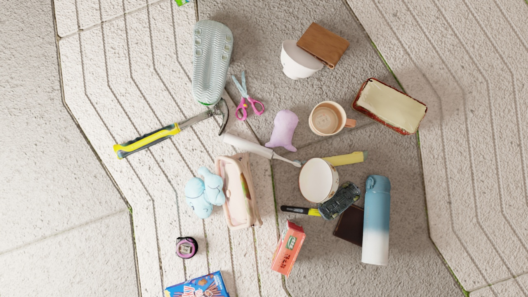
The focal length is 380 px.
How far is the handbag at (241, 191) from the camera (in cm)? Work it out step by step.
Edge pixels: (230, 156), (245, 228)
Real size across the view ≈ 17.3 cm
Size in the image = √((245 − 230)² + (228 − 156)²) = 74 px
Distance = focal length × real size ÷ size in the image = 380 × 17.3 ÷ 74 = 88.8 cm
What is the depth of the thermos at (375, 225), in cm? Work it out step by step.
Edge pixels: (379, 174), (374, 264)
Real size across the view ≈ 22.5 cm
Size in the image = √((379 − 374)² + (264 − 174)²) = 90 px
Distance = focal length × real size ÷ size in the image = 380 × 22.5 ÷ 90 = 95.0 cm
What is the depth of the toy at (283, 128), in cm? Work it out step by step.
Edge pixels: (288, 109), (288, 150)
Real size across the view ≈ 10.6 cm
Size in the image = 150 − 109 = 41 px
Distance = focal length × real size ÷ size in the image = 380 × 10.6 ÷ 41 = 98.2 cm
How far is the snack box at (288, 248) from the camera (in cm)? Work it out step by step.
Edge pixels: (297, 224), (278, 272)
Real size across the view ≈ 12.8 cm
Size in the image = √((297 − 278)² + (272 − 224)²) = 52 px
Distance = focal length × real size ÷ size in the image = 380 × 12.8 ÷ 52 = 93.5 cm
